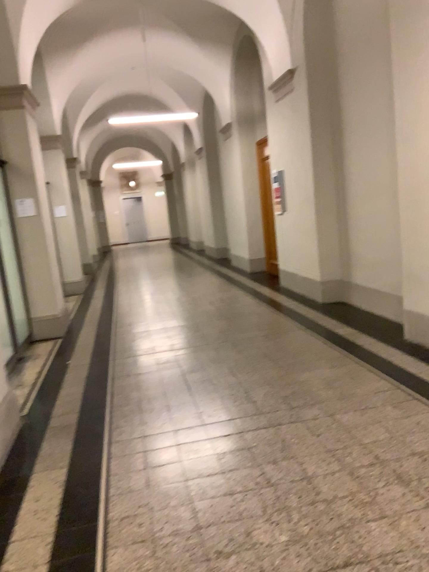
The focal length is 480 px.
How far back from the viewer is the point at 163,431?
3.09 metres

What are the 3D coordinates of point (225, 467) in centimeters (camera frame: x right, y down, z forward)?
(7, 102, 260)

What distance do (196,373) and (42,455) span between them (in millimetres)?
1517

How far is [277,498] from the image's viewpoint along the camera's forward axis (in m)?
2.27

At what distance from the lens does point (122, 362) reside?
4.57 meters

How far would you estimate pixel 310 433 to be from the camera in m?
2.87

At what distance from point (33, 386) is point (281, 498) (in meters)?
2.60

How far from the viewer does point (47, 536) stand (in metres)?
2.17

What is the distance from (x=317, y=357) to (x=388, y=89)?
2.61m

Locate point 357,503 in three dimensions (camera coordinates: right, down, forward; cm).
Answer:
(66, 102, 219)

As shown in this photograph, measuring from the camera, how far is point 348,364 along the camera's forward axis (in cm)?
395

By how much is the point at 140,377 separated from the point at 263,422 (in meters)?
1.40

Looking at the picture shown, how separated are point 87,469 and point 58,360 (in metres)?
2.30

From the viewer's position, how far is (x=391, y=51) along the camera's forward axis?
4.21 metres

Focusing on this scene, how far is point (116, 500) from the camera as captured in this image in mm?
2385

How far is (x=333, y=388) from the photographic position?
3484 millimetres

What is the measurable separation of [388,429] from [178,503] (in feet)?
4.35

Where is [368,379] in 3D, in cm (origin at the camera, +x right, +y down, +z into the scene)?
(117, 75, 358)
